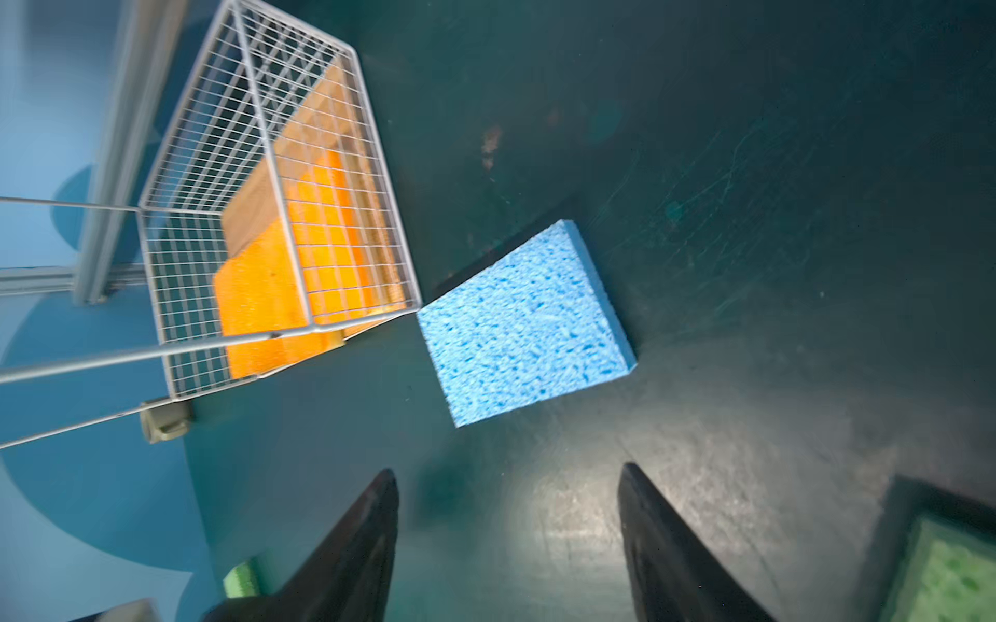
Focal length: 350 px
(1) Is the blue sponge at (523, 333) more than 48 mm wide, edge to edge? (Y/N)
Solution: Y.
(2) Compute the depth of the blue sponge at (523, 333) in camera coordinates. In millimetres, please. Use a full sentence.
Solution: The blue sponge at (523, 333) sits 196 mm from the camera.
